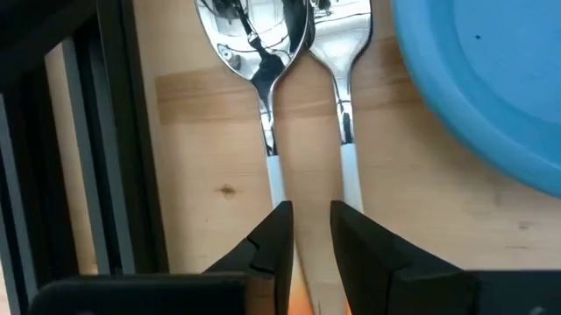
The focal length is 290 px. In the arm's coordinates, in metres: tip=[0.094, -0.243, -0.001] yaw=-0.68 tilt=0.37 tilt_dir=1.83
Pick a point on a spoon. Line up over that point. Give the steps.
Spoon: at (262, 60)
Spot straight below the gripper: (313, 204)
Error right in the picture ≈ -0.023 m
Error up in the picture ≈ 0.060 m
Picture right, in the arm's axes = (cos(yaw), sin(yaw)) = (cos(-0.68), sin(-0.68)) = (0.778, -0.629)
Picture up, in the arm's axes = (-sin(yaw), cos(yaw)) = (0.629, 0.778)
Move = error right · picture right + error up · picture up = -0.023 · (0.778, -0.629) + 0.060 · (0.629, 0.778) = (0.020, 0.061) m
Goal = tip + move = (0.094, -0.243) + (0.020, 0.061) = (0.114, -0.182) m
Length of the move = √(0.020² + 0.061²) = 0.064 m
Lined up already (within 0.02 m)? 0.064 ≥ 0.02, so no
